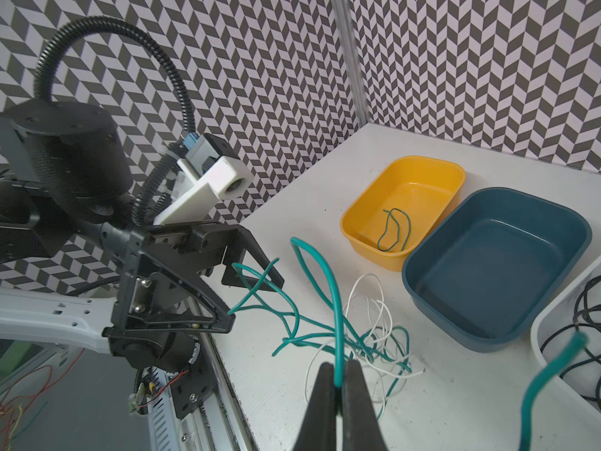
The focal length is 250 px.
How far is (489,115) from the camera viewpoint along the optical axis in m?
0.531

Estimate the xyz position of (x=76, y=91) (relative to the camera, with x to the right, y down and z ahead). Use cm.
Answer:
(-42.0, -23.5, 53.5)

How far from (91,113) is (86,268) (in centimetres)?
60.3

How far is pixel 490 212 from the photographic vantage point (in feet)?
1.379

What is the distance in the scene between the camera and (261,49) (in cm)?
66.3

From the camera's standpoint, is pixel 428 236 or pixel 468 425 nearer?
pixel 468 425

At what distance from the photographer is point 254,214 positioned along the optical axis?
75.8 cm

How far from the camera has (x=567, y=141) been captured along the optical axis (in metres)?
0.428

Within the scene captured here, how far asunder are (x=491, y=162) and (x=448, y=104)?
17.4cm

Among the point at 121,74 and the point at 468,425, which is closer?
the point at 468,425

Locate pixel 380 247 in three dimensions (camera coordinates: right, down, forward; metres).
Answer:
(0.173, 0.044, 0.517)

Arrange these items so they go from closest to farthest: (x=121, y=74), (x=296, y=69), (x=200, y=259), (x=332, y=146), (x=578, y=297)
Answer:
(x=200, y=259)
(x=578, y=297)
(x=121, y=74)
(x=296, y=69)
(x=332, y=146)

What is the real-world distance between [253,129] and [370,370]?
2.059ft

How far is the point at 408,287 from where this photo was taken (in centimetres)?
36.1

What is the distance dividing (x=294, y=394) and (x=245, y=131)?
1.990ft

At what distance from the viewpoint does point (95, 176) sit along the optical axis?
0.208 metres

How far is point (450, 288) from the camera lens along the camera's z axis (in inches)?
15.24

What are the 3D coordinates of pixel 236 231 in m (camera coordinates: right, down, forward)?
(-0.064, 0.007, 0.270)

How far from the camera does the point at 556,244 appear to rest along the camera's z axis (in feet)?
1.144

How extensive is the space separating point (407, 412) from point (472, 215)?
12.66 inches

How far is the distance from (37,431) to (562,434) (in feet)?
2.769

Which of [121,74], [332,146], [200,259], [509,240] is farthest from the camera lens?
[332,146]

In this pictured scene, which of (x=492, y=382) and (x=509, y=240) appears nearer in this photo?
(x=492, y=382)
